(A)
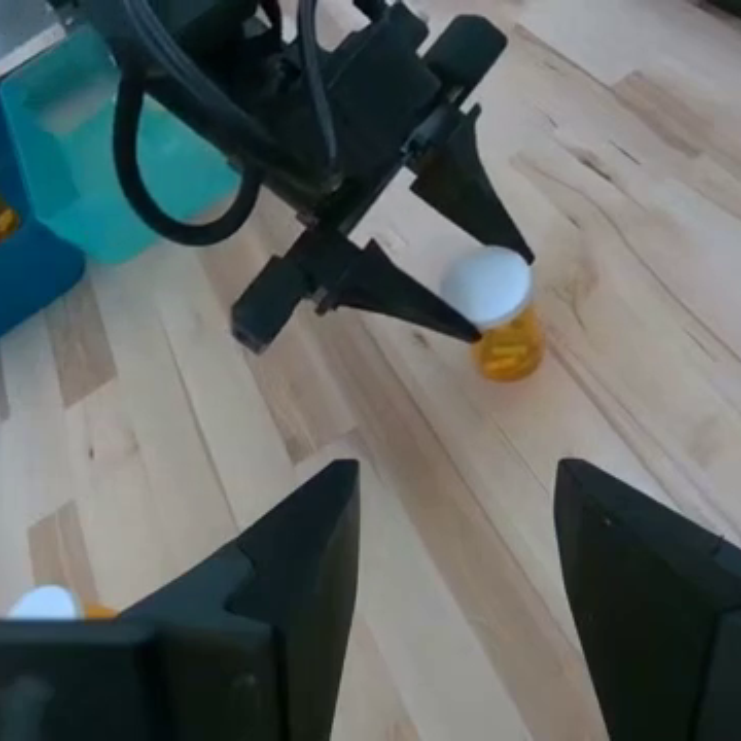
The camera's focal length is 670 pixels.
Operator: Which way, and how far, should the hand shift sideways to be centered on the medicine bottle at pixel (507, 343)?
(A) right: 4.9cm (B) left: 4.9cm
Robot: A
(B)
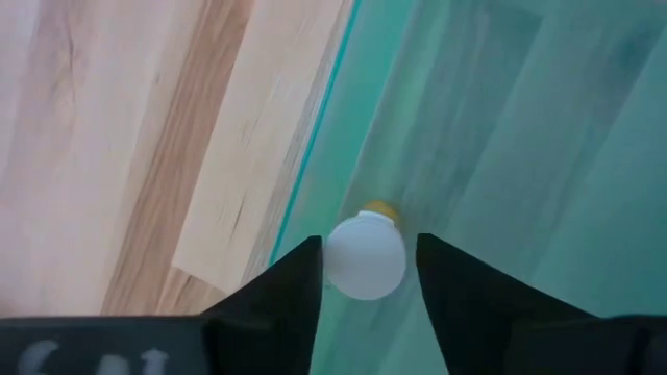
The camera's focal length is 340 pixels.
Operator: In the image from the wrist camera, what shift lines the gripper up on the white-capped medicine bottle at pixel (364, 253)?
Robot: Left: 0.1cm, down: 0.3cm
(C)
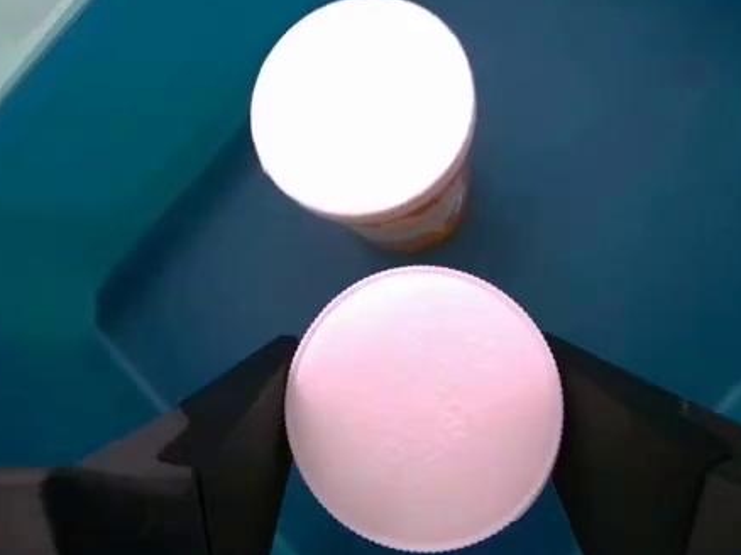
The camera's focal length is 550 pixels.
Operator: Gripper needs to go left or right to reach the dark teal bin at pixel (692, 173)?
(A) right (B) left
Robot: A
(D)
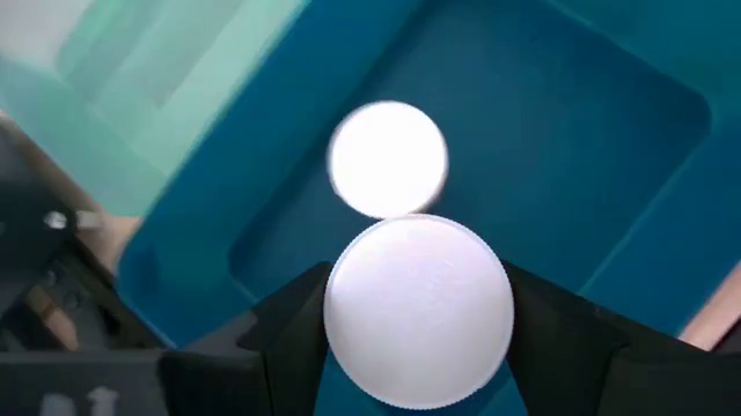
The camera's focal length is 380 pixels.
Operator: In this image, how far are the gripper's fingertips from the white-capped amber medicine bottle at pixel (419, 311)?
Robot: 1.7cm
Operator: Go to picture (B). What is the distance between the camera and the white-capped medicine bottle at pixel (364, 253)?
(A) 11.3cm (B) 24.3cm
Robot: A
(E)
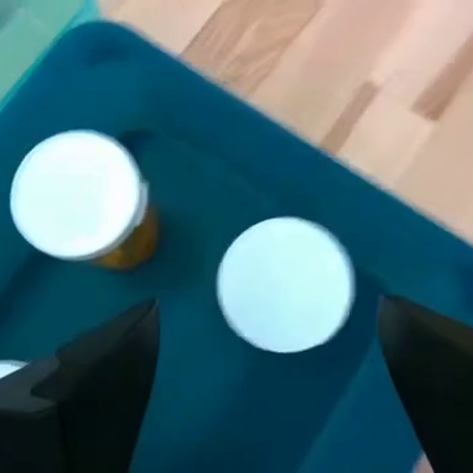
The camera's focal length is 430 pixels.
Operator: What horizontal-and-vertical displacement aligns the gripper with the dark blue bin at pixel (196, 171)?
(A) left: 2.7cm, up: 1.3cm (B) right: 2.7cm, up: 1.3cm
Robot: A
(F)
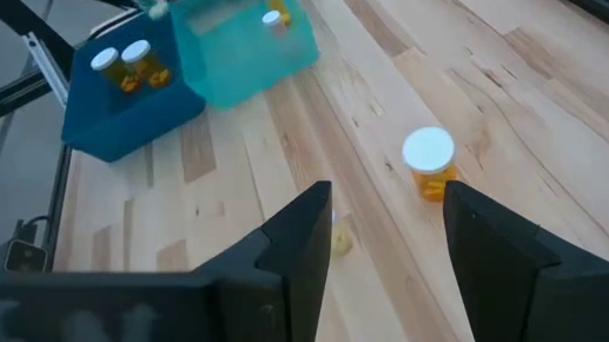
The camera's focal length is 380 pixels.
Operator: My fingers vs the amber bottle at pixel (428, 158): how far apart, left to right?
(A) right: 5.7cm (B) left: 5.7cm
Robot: A
